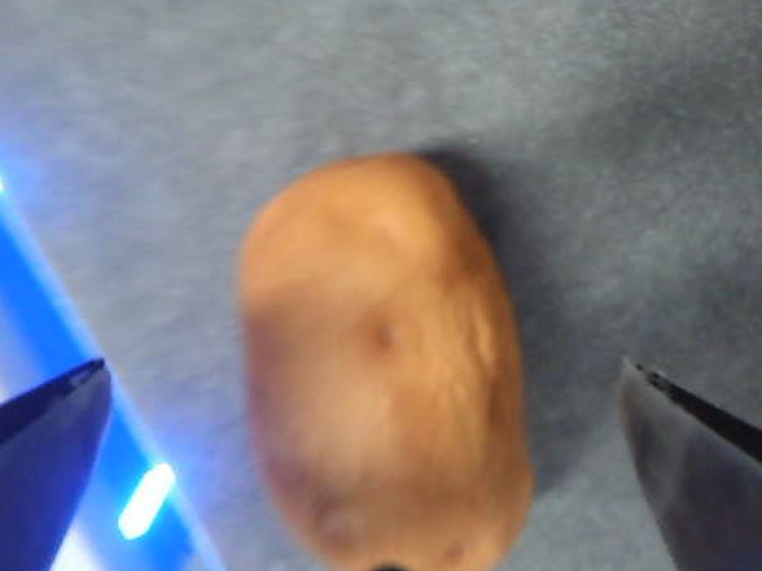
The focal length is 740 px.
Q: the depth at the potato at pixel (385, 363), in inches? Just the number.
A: 5.5
